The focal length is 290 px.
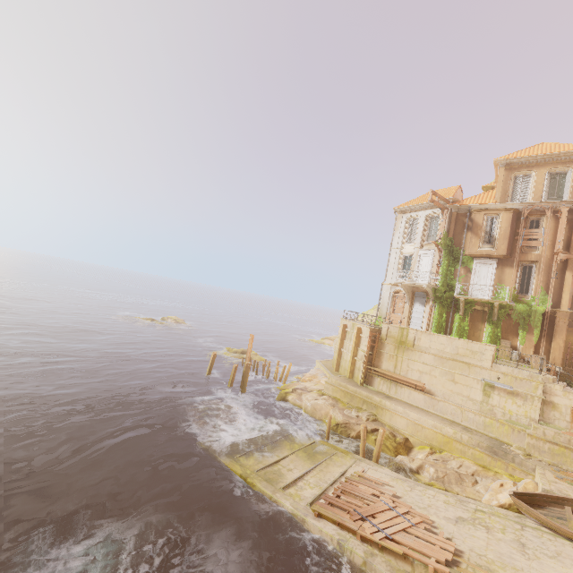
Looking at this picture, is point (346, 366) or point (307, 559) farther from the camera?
point (346, 366)

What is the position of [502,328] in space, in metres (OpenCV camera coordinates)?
(17.59, 3.39, 23.31)

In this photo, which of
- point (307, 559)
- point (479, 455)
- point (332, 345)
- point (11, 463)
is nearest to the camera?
point (307, 559)

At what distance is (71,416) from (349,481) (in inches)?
691

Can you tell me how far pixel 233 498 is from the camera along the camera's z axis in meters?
13.6

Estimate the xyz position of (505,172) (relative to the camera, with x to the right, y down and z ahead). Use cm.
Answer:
(1886, -984, 2469)

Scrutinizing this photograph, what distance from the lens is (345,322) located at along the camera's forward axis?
31.5 meters

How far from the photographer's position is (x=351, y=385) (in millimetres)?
24203

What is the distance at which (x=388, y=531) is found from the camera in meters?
11.1

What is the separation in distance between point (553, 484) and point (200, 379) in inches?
1073

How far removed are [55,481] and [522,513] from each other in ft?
70.4

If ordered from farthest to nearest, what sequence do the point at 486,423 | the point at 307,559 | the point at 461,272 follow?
the point at 461,272
the point at 486,423
the point at 307,559

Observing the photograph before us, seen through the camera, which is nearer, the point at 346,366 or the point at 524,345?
the point at 524,345

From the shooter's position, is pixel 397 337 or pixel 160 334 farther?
pixel 160 334

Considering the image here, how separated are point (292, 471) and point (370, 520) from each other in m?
4.77

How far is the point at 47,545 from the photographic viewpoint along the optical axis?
10.0 m

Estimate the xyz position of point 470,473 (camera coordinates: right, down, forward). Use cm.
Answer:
(1031, 1046, 1605)

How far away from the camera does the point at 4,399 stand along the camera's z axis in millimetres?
18891

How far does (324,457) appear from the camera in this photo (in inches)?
677

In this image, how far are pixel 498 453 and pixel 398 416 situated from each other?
5827mm

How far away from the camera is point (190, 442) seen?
1800 centimetres

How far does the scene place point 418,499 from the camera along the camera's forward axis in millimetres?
13859

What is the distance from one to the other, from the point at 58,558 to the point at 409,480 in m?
15.6
